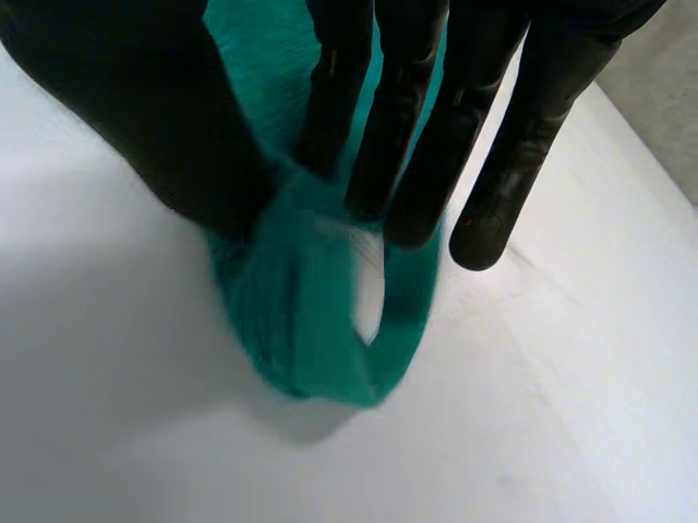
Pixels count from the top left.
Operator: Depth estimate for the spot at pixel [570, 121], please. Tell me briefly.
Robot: Close to 412 millimeters.
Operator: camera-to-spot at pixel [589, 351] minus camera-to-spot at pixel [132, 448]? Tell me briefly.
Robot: 124 millimeters.
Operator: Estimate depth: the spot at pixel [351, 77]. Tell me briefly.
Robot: 144 millimeters or so.
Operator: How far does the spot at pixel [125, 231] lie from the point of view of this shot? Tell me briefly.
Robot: I'd estimate 115 millimeters.
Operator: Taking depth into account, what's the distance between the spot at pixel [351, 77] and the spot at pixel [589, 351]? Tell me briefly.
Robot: I get 178 millimeters.
